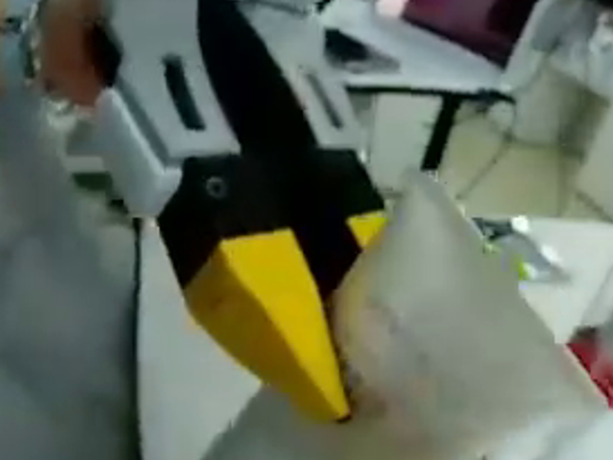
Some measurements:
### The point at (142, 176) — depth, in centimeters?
10.4 cm

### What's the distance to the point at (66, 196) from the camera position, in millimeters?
286 mm

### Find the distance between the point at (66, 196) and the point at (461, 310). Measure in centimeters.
27.6 cm

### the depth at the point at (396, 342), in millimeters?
98 mm

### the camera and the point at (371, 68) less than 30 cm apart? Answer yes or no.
no

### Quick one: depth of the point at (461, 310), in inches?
3.5 in

